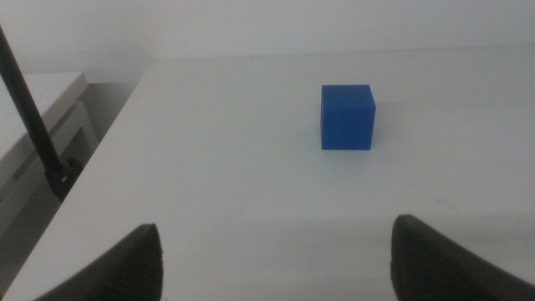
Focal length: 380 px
What advance is still needed to bring the fingertips level with the dark rod? No need to be exact. -> Approximately 0.28 m
What's the along-axis gap between the gripper tips and the blue cube? No need to be exact. -> Approximately 0.25 m
What lateral and vertical jog brings the TCP onto the line toward the dark rod? No need to be exact. -> 0.26 m left, 0.01 m up
Could you tell me how far to the left or right the blue cube is from the fingers? No need to be exact. -> 0.07 m right
